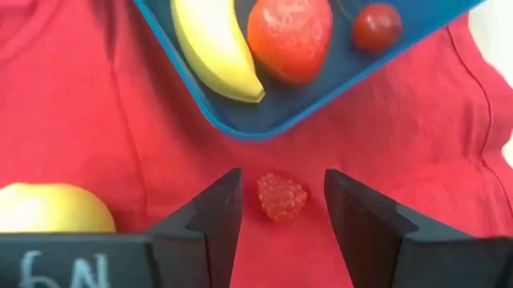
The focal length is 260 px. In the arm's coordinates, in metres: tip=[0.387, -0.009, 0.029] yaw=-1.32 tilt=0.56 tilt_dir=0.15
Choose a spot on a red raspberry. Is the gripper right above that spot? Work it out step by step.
Red raspberry: at (281, 196)
Where the gripper would land: (271, 188)
Offset right in the image ~ 0.006 m
Offset up in the image ~ -0.005 m
Image right, in the arm's axes = (cos(yaw), sin(yaw)) = (cos(-1.32), sin(-1.32)) = (0.248, -0.969)
Image up, in the arm's axes = (-sin(yaw), cos(yaw)) = (0.969, 0.248)
Move = offset right * image right + offset up * image up = 0.006 * (0.248, -0.969) + (-0.005) * (0.969, 0.248) = (-0.003, -0.007) m
Goal = tip + move = (0.387, -0.009) + (-0.003, -0.007) = (0.384, -0.016) m
Length of the move = sqrt((-0.003)**2 + (-0.007)**2) = 0.008 m
Lined up (within 0.02 m)? 0.008 < 0.02, so yes
